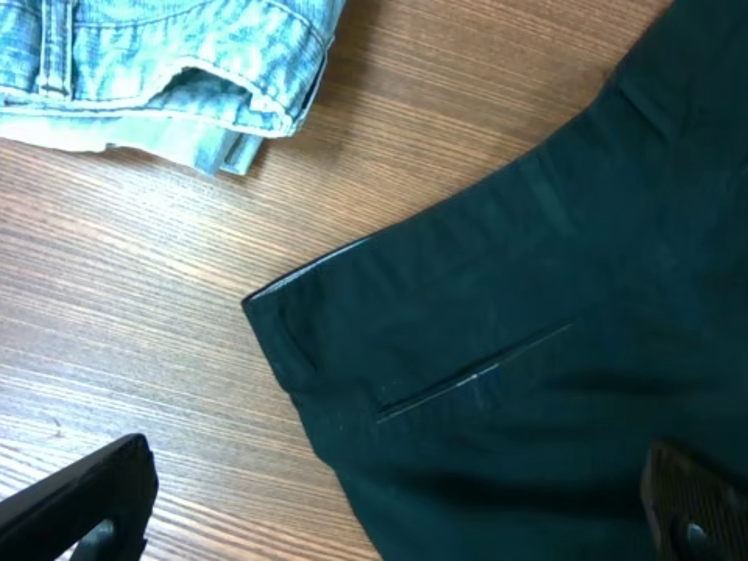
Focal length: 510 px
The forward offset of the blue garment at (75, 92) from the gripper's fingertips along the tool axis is 17 centimetres.
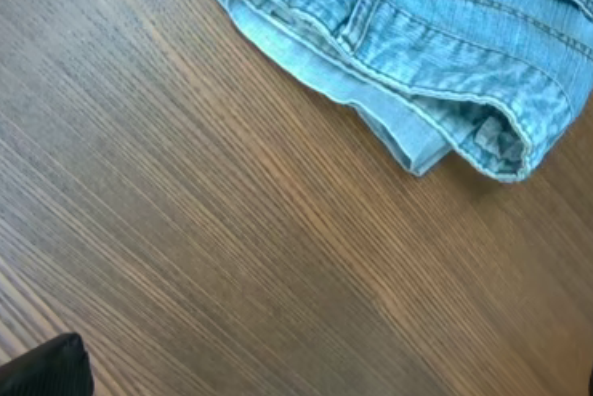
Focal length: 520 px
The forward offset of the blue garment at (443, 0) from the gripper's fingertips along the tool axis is 21 centimetres.
